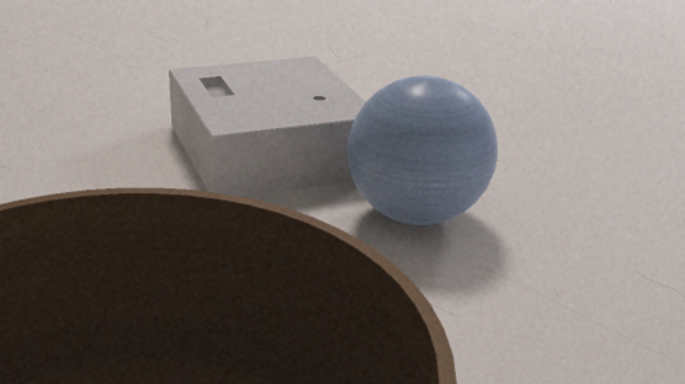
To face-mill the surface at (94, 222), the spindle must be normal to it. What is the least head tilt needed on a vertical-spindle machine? 90 degrees
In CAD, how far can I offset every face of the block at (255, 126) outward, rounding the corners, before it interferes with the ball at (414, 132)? 0.007 m
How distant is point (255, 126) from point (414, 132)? 0.064 m
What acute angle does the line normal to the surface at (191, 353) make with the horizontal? 6 degrees
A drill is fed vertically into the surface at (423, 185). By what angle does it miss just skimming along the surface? 0 degrees
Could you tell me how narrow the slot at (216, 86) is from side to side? 0.009 m
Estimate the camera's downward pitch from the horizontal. 27 degrees
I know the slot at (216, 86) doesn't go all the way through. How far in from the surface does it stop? 0.004 m
